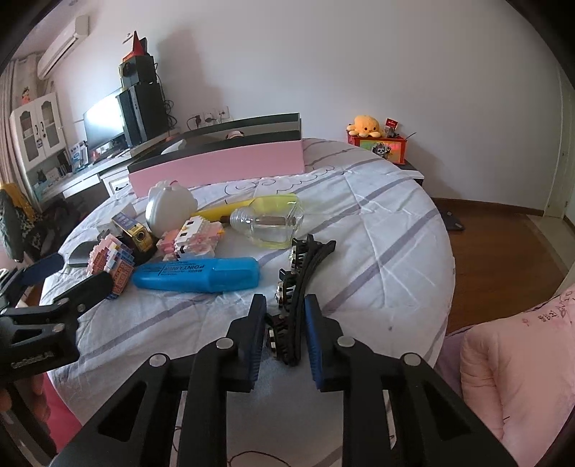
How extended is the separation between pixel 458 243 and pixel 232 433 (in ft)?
5.14

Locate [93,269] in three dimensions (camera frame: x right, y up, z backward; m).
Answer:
(-0.161, -0.020, -0.138)

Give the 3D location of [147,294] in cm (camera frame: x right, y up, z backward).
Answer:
(-10.1, -3.5, -14.0)

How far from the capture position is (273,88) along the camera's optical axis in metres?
1.07

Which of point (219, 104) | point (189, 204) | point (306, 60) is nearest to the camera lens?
point (189, 204)

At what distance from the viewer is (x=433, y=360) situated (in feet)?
0.29

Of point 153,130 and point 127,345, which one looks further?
point 153,130

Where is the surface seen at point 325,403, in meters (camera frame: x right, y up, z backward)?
(0.018, -0.068, -0.077)

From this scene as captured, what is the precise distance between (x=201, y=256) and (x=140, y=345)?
0.253 feet

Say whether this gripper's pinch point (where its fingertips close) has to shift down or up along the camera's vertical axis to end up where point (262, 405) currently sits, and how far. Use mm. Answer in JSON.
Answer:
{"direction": "down", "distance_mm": 34}

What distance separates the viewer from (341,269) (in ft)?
0.46

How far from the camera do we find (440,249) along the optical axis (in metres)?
0.14

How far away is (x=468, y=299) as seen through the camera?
802 millimetres

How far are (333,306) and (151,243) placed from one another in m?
0.15

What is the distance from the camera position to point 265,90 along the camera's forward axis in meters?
1.08

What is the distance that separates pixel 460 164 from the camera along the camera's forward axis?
1191 mm

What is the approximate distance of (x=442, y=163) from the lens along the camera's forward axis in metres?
1.22

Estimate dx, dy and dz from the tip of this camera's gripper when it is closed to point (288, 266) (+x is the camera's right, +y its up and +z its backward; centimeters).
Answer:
(0.3, 2.3, -1.8)

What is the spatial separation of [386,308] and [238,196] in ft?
0.63

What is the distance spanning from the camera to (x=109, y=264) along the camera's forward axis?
0.443ft

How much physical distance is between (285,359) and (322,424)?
3.6 cm

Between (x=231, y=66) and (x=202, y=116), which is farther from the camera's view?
(x=202, y=116)

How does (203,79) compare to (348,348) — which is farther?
(203,79)

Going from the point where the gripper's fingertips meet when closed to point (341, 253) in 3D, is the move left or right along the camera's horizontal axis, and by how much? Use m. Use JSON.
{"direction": "right", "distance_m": 0.039}

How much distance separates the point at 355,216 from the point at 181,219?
0.15 meters

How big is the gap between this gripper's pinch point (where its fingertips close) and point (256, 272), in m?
0.03

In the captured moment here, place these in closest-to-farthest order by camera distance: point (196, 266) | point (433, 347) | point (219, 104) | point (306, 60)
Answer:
point (433, 347)
point (196, 266)
point (306, 60)
point (219, 104)
